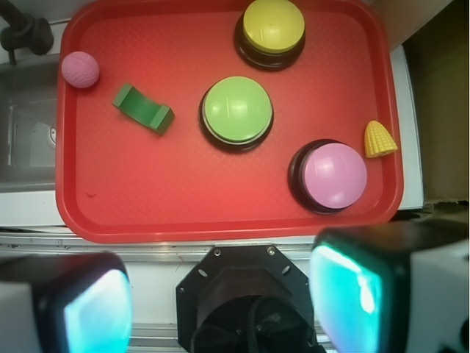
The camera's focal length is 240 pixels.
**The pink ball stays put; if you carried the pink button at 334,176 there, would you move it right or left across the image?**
Left.

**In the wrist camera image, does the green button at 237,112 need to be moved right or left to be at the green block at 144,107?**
Left.

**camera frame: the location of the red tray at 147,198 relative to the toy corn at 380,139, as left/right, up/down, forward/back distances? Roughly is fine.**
Left: 0.27 meters; down: 0.07 meters; forward: 0.01 meters.

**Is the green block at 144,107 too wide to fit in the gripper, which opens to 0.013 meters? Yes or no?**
Yes.

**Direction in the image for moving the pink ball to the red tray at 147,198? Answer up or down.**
Down.

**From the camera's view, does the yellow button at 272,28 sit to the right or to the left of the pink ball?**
Right.

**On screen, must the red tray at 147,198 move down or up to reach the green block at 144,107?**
Up.

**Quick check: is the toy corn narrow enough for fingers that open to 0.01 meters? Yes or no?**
No.

